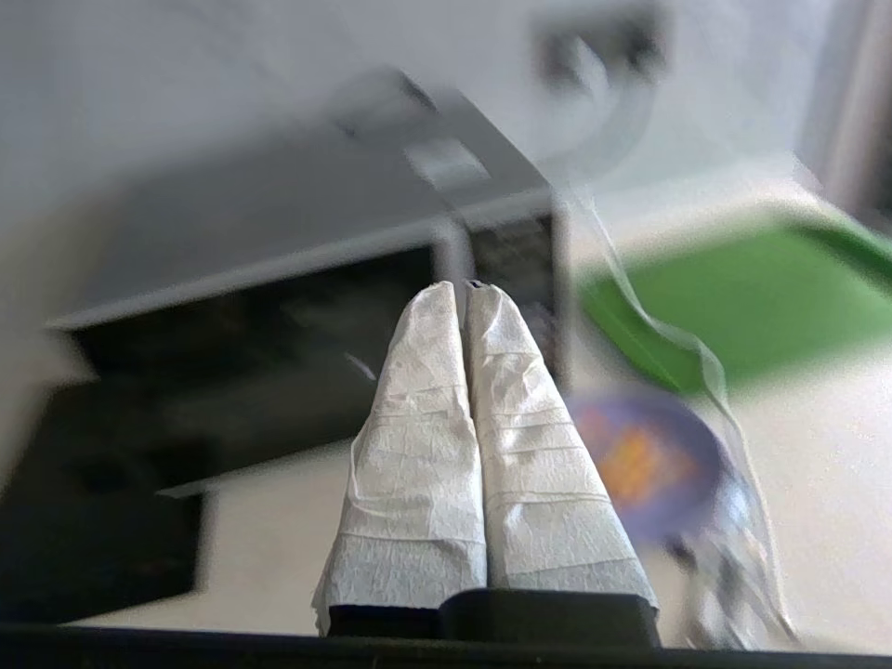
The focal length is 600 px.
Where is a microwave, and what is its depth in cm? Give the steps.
Position in the image: (281, 240)
Edge pixels: (81, 354), (554, 215)
Size in pixels = sqrt((554 - 81)^2 + (354 - 215)^2) = 493 px
True size ≈ 45.5 cm
Depth = focal length * true size / size in pixels = 600 * 45.5 / 493 = 55.4 cm
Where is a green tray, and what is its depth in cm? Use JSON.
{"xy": [805, 289], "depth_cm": 76.7}
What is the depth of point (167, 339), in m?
0.566
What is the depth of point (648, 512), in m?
0.585
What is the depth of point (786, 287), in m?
0.775
